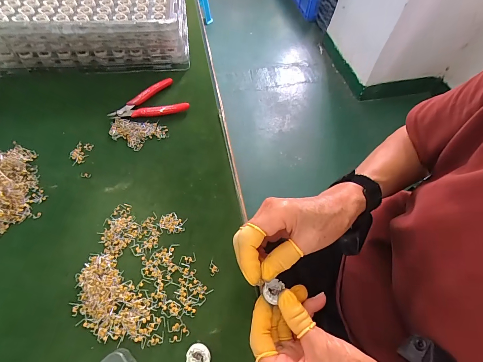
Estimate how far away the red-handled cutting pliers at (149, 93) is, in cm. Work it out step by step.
Edge pixels: (108, 114), (172, 84)
True size across the line of sight ≈ 11.9 cm
Apparent size = √((172 - 108)² + (114 - 84)²) = 71 px
Focal length ≈ 270 px
Distance from the camera = focal length × true size / apparent size = 270 × 11.9 / 71 = 45.3 cm
